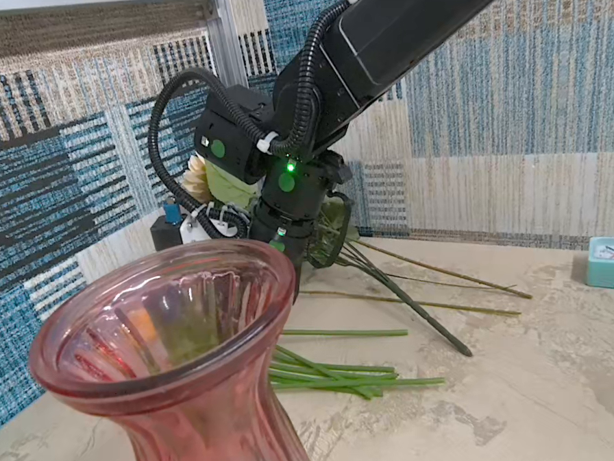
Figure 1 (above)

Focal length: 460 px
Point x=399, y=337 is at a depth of 488 mm.
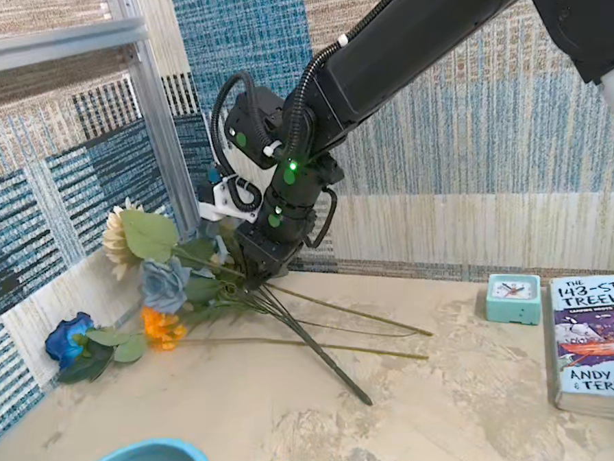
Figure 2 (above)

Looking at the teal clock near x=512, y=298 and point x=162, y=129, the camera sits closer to the teal clock near x=512, y=298.
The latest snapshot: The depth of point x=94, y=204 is 712 mm.
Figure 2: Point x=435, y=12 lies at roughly 346 mm from the camera.
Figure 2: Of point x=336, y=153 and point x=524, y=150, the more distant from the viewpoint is point x=336, y=153.
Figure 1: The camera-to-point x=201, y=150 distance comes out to 439 mm.
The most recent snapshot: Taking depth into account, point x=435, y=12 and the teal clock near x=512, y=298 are 343 mm apart.
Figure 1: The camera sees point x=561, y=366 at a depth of 406 mm.
